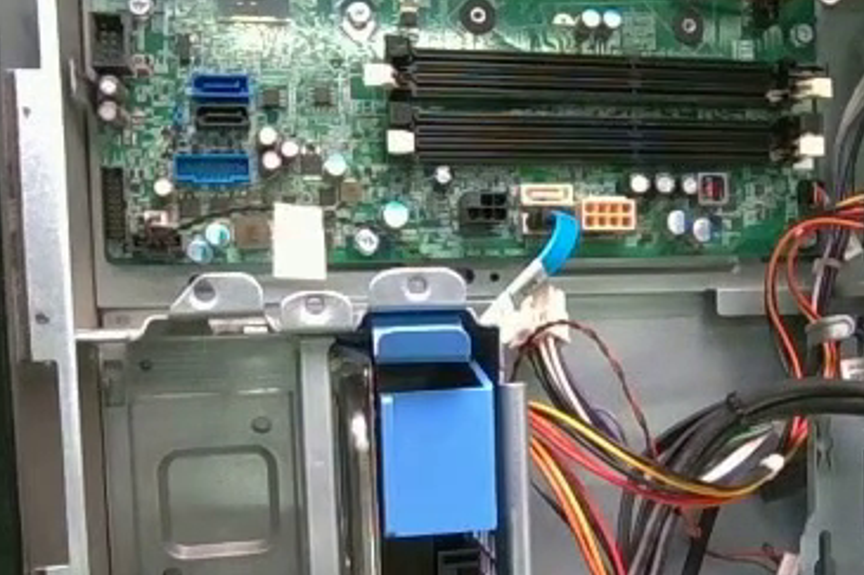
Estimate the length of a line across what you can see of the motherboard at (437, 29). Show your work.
Real size: about 24.4 cm
Edges: (88, 29), (813, 29)
Size in pixels = 813 - 88 = 725 px
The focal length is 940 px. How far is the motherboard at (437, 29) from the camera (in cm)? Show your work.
Distance = focal length * real size / size in pixels = 940 * 24.4 / 725 = 31.6 cm
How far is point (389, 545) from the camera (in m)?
0.174
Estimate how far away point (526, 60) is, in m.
0.310
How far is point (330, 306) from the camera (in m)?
0.163
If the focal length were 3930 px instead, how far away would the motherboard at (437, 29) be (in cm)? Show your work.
Distance = focal length * real size / size in pixels = 3930 * 24.4 / 725 = 132.3 cm
